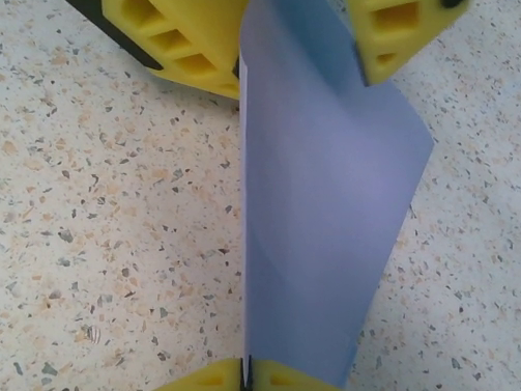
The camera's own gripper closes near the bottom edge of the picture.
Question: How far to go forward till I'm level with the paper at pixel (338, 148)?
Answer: 7.7 cm

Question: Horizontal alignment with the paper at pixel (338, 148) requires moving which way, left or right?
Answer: right

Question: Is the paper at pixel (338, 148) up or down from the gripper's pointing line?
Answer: up

